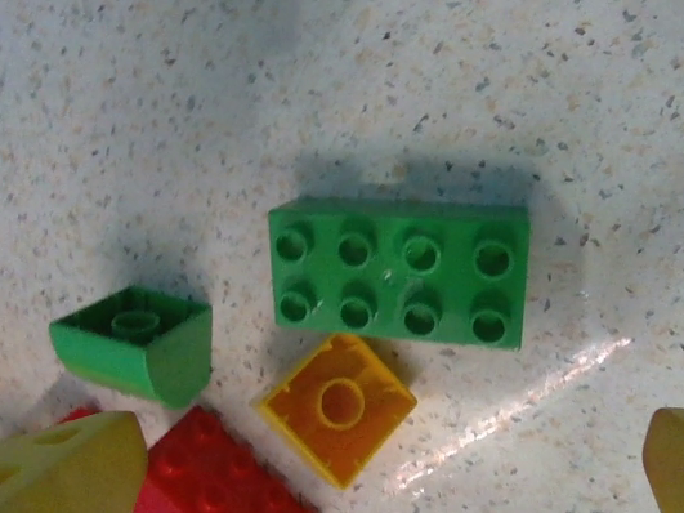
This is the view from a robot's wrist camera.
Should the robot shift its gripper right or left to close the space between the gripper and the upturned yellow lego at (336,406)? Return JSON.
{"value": "left"}
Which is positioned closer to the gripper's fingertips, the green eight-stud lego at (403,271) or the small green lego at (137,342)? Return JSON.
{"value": "green eight-stud lego"}
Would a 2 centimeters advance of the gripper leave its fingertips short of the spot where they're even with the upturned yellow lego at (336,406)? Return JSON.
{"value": true}
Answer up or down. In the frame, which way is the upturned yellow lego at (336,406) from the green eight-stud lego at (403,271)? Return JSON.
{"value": "down"}
